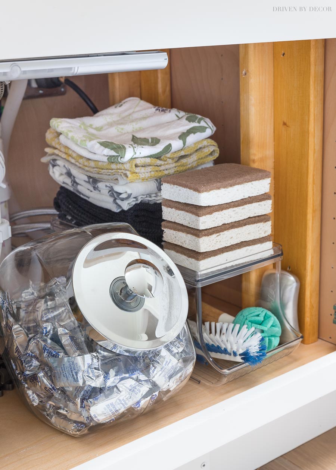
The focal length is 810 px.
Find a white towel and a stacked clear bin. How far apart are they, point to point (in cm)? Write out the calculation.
White towel: at (105, 189), depth ≈ 95.1 cm
Stacked clear bin: at (223, 273), depth ≈ 90.3 cm
Difference across the image ≈ 16.6 cm
Depth difference = 95.1 − 90.3 = 4.8 cm
Straight-line distance = √(difference across the image² + depth difference²) = √(16.6² + 4.8²) = 17.3 cm
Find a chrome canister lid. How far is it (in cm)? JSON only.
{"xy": [129, 291], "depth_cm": 80.6}
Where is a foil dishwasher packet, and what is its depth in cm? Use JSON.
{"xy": [115, 401], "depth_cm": 78.3}
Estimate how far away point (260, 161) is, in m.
0.962
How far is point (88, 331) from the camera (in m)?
0.786
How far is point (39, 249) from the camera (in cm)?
84.6
